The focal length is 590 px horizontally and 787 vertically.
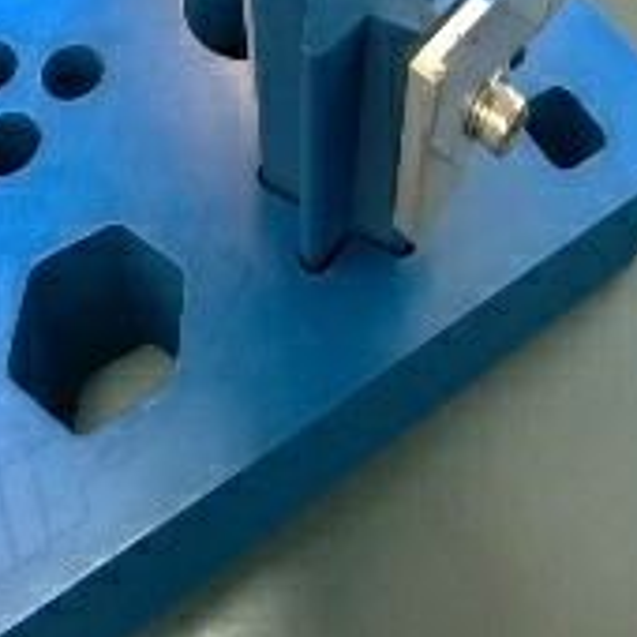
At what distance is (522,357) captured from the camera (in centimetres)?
20.6

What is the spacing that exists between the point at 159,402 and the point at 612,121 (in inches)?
5.89

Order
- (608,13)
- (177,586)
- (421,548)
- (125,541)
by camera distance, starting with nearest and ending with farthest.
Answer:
(125,541) → (177,586) → (421,548) → (608,13)

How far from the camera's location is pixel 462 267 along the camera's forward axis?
156 mm

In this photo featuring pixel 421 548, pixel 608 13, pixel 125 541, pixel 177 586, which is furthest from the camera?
pixel 608 13

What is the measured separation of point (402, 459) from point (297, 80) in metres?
0.101

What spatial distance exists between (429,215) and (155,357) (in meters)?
0.107

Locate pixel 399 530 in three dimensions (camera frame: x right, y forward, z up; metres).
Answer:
(0.024, 0.181, -0.048)

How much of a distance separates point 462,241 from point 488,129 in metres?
0.058

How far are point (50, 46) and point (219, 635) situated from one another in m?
0.143

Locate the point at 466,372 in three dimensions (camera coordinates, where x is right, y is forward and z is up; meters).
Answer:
(0.046, 0.183, -0.012)

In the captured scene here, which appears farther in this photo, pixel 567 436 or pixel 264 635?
pixel 567 436

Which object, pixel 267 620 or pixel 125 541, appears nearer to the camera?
pixel 125 541

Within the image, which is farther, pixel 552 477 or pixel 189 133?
pixel 552 477

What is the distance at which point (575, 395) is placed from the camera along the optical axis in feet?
0.662

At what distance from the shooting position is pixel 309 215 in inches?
5.31

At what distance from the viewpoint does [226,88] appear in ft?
0.579

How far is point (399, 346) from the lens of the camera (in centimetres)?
14.6

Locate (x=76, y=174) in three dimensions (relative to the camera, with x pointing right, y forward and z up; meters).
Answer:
(-0.068, 0.162, 0.030)

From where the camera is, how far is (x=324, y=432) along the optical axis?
0.145 metres

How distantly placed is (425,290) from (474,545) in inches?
2.60

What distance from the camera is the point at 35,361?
15.4cm

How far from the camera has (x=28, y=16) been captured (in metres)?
0.184
